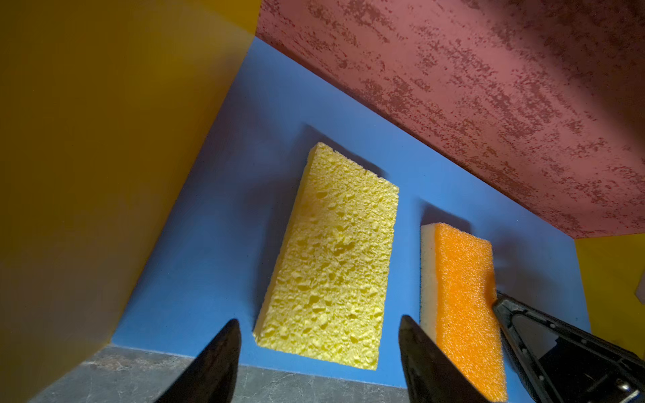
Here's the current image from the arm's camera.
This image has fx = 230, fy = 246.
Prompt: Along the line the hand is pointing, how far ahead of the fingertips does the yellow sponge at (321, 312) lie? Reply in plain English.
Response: 0.027 m along the approach axis.

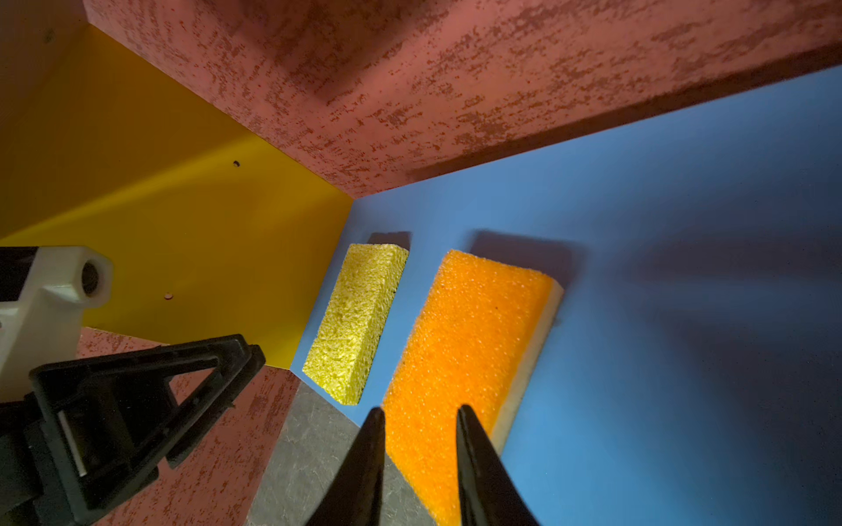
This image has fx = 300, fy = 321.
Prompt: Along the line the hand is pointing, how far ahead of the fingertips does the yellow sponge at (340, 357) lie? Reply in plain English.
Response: 0.117 m along the approach axis.

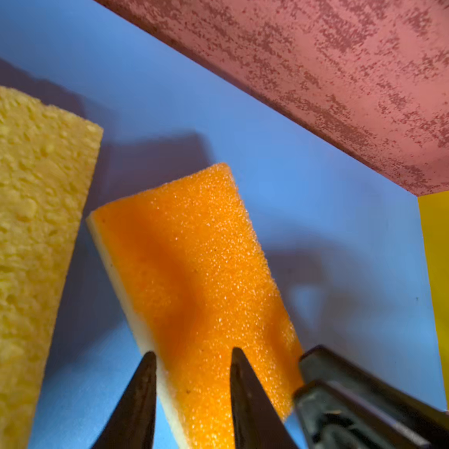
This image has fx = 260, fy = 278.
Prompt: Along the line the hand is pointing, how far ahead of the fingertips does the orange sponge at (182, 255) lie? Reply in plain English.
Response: 0.028 m along the approach axis.

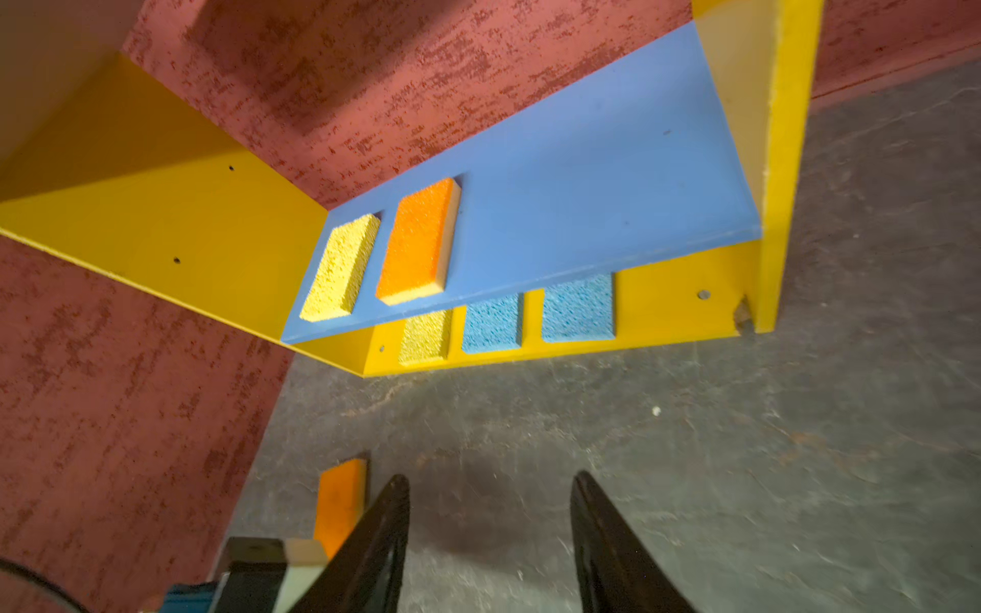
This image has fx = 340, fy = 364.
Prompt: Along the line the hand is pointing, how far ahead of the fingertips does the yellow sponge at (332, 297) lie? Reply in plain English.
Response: 0.275 m along the approach axis.

